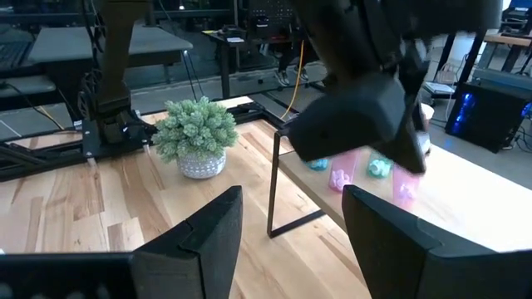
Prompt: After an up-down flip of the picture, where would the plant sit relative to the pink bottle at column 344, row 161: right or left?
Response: left

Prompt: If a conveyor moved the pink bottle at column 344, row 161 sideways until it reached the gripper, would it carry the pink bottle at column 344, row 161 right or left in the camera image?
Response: left

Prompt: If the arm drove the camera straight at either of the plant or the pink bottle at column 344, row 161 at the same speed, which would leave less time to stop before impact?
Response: the pink bottle

